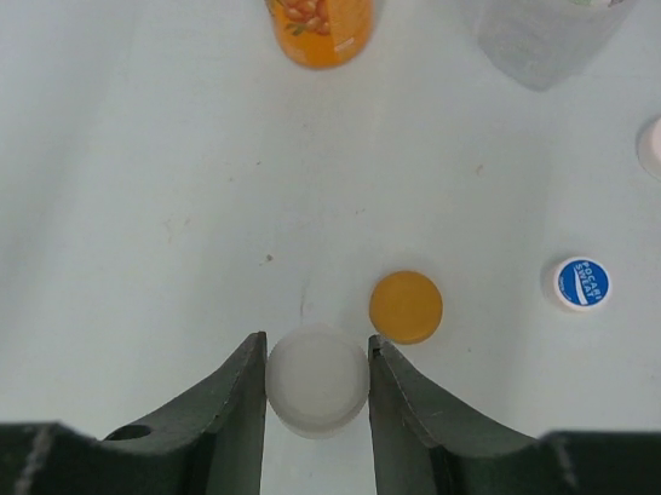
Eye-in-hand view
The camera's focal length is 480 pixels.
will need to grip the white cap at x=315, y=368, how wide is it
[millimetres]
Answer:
31 mm.
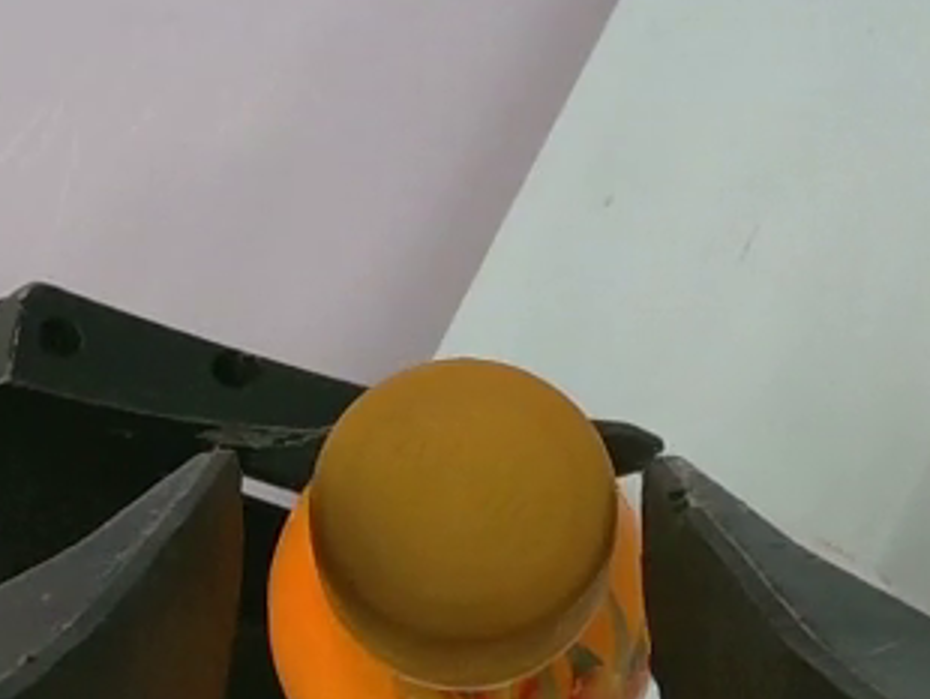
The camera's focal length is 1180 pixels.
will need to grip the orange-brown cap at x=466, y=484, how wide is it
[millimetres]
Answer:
38 mm.
